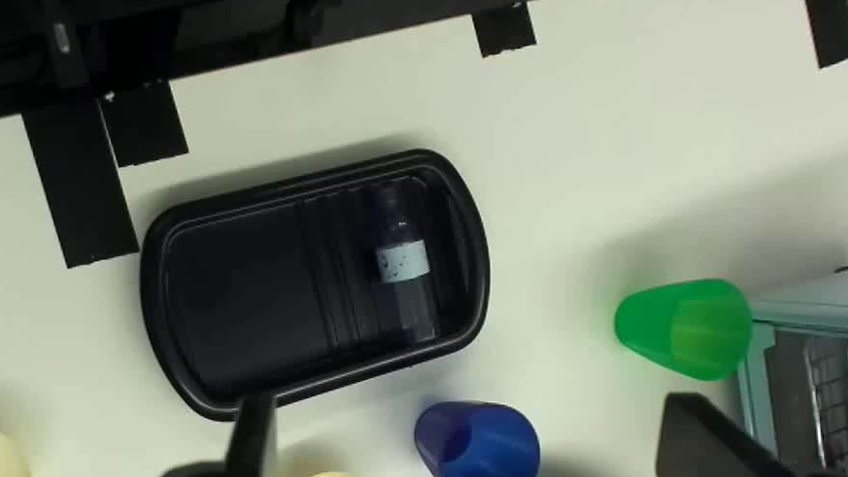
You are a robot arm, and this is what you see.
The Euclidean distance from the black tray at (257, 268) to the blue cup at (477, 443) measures 0.199 m.
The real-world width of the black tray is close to 0.152 m.
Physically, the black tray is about 0.255 m in length.
